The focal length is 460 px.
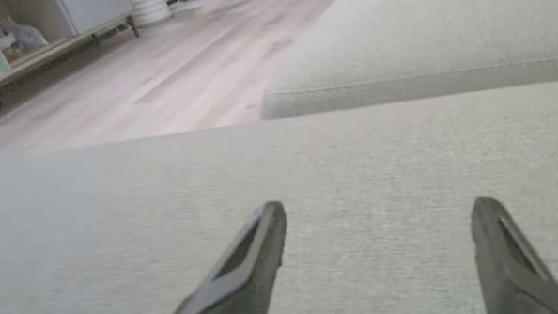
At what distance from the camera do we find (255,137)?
0.403 metres

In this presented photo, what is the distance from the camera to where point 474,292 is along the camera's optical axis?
182 mm

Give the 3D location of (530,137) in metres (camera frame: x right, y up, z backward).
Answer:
(0.159, 0.013, -0.271)

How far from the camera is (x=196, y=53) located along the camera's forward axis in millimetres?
2404

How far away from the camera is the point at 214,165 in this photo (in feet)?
1.215

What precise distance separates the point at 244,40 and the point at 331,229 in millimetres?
2212

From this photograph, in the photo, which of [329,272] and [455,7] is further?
[455,7]

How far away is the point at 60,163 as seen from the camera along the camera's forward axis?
49.8cm

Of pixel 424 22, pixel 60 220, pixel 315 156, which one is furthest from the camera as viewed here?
pixel 424 22

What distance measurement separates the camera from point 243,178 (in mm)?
332

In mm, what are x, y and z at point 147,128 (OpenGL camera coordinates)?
(-431, 94, -1681)

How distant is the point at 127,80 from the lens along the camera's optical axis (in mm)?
2292

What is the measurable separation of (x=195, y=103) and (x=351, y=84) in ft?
4.090

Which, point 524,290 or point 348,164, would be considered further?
point 348,164

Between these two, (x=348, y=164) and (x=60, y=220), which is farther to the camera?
(x=60, y=220)

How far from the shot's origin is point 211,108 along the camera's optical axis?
1.675 metres

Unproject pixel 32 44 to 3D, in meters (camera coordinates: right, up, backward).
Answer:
(-1.245, 0.573, -2.671)

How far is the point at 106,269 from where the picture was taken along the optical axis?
0.288m

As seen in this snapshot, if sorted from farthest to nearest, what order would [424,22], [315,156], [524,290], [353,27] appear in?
[353,27]
[424,22]
[315,156]
[524,290]

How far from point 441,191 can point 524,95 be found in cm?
14.8

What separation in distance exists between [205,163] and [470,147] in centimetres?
20.4

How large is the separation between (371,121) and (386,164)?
82 millimetres

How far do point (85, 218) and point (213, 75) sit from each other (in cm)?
170.4
